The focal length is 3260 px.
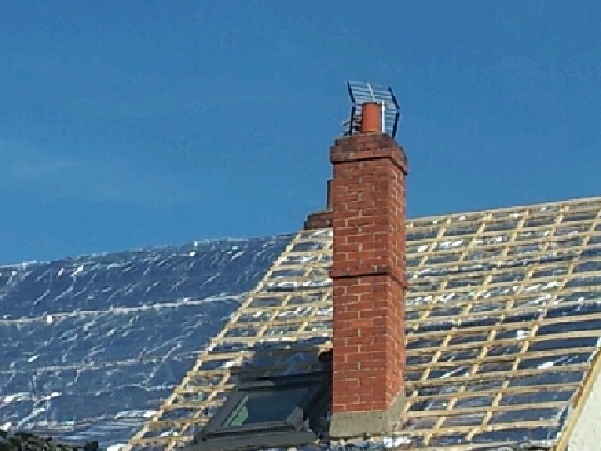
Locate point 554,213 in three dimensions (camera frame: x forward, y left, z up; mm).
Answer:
(31752, -2473, 114)

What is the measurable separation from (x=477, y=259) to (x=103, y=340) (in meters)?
4.09

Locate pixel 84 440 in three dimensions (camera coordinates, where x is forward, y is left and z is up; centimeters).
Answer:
(2812, 186, -186)

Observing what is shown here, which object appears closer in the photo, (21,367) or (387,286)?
(387,286)

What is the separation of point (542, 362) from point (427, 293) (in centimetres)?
389

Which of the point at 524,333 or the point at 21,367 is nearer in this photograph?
the point at 524,333

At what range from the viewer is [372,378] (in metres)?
26.2

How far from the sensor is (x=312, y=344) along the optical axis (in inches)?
1133

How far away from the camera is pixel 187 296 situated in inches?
1298

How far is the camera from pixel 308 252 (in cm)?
3304

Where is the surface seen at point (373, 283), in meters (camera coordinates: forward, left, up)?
(27.04, -0.60, -0.48)

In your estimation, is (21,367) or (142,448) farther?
(21,367)

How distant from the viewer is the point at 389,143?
28164 millimetres

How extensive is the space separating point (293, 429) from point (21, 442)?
8900 mm

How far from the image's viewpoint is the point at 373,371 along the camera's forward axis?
26214mm

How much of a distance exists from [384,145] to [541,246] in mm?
2887

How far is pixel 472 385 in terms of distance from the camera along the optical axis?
26182 millimetres

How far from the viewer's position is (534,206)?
32495 mm

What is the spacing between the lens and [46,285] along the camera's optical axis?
3571cm

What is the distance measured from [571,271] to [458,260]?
2.17 m

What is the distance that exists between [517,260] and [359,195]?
2.67 metres
